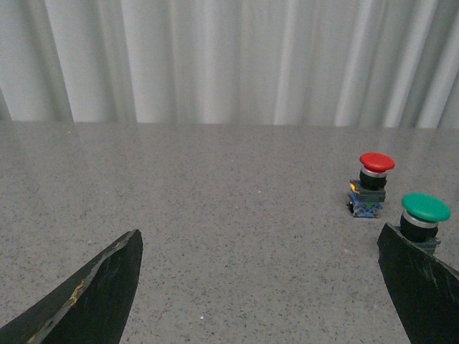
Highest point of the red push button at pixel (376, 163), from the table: 7.7 centimetres
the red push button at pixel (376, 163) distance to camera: 33.0 centimetres
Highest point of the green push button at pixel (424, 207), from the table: 7.4 centimetres
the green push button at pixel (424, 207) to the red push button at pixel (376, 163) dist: 8.8 centimetres
